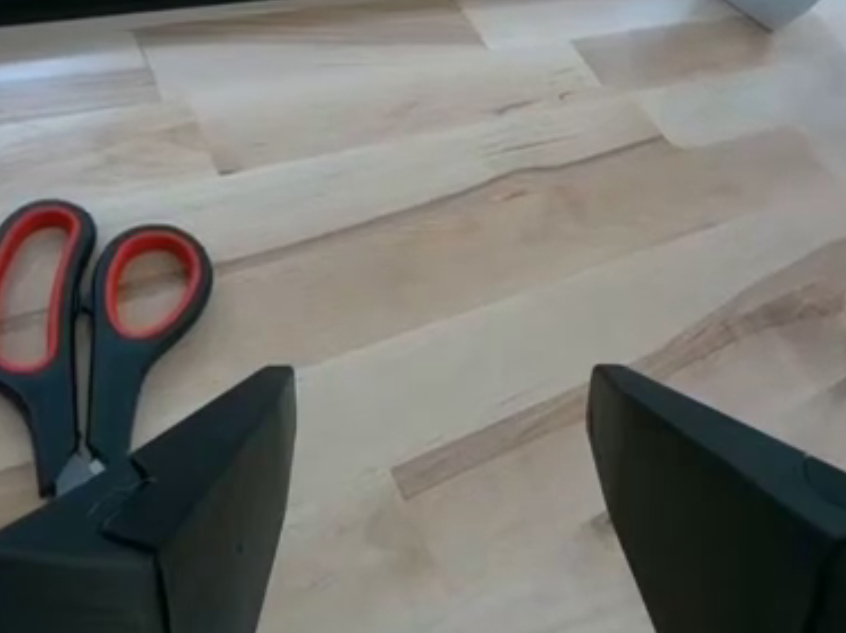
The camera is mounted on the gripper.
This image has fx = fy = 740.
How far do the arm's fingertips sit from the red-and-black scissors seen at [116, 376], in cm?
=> 15.4
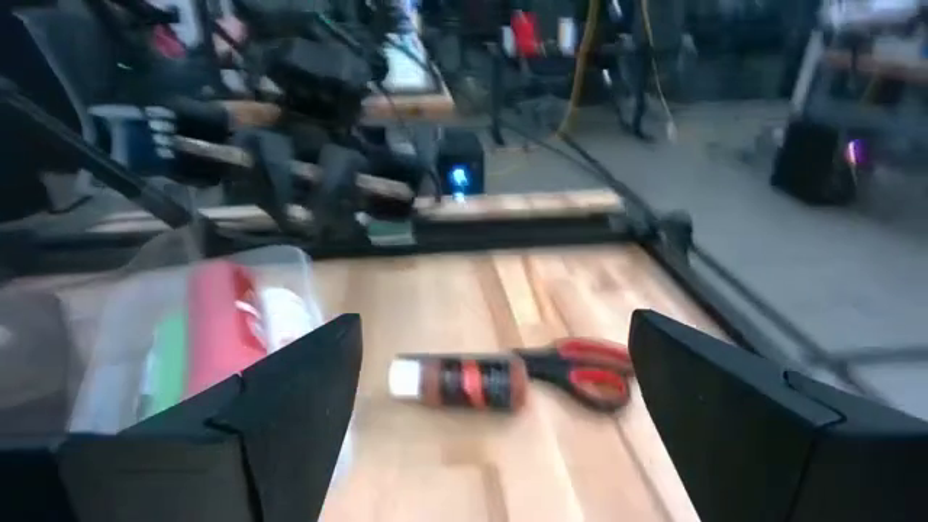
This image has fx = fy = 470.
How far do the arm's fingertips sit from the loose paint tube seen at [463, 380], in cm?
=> 24.1
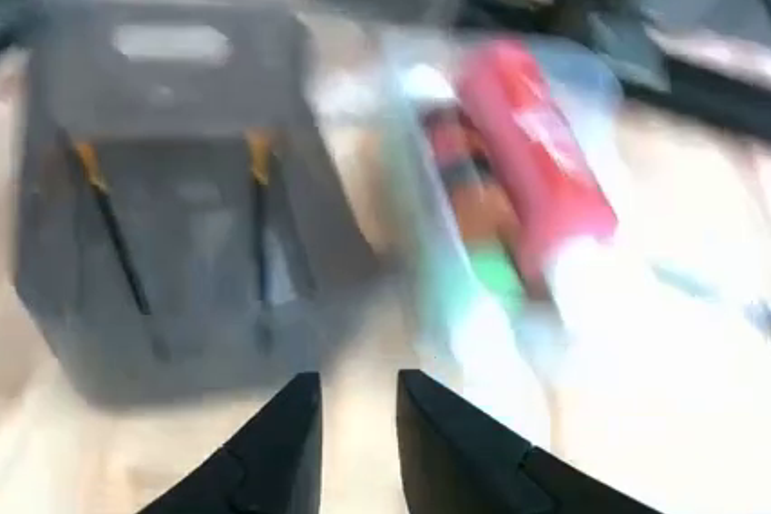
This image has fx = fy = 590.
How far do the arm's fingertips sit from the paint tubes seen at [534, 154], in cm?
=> 20.8
